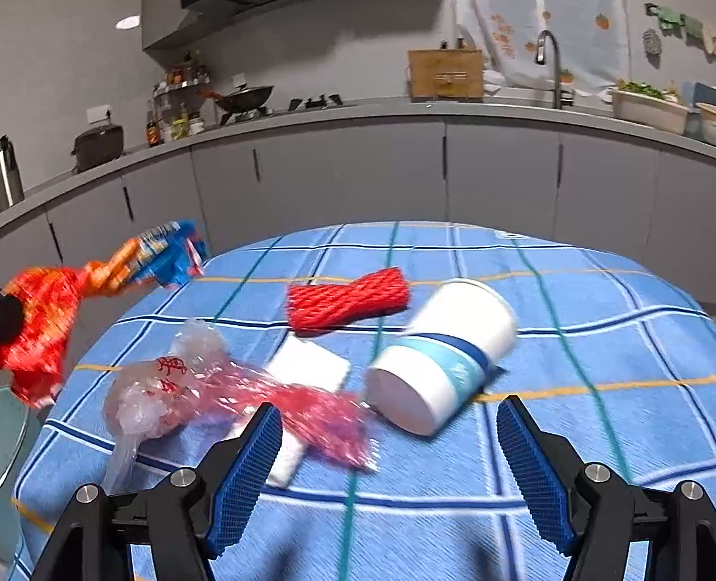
Question: Is the point at 622,197 farther from the camera than the point at 488,250, or is it the other way around?
Answer: It's the point at 622,197.

Question: Which is nearer to the camera, would you say: the point at 312,351 or the point at 163,340?
Answer: The point at 312,351 sits closer.

Question: What's the camera depth reading for the point at 495,80? (in cm)
Answer: 149.3 cm, roughly.

